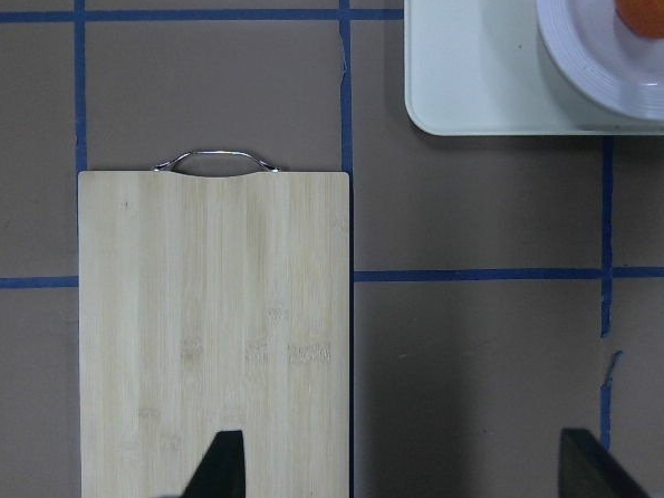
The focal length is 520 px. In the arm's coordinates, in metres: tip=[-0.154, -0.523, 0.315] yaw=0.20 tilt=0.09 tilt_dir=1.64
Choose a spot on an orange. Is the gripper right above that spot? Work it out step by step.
Orange: pixel (657, 12)
Going straight down, the gripper lands at: (366, 313)
Error right in the picture ~ 0.242 m
Error up in the picture ~ 0.253 m
Picture right, in the arm's axes = (cos(yaw), sin(yaw)) = (cos(0.20), sin(0.20)) = (0.980, 0.199)
Picture up, in the arm's axes = (-sin(yaw), cos(yaw)) = (-0.199, 0.980)
Move = error right * picture right + error up * picture up = 0.242 * (0.980, 0.199) + 0.253 * (-0.199, 0.980) = (0.187, 0.296) m
Target = tip + move = (-0.154, -0.523) + (0.187, 0.296) = (0.033, -0.227) m
Distance to move = sqrt(0.187**2 + 0.296**2) = 0.350 m
Lined up (within 0.02 m)? 0.350 >= 0.02, so no
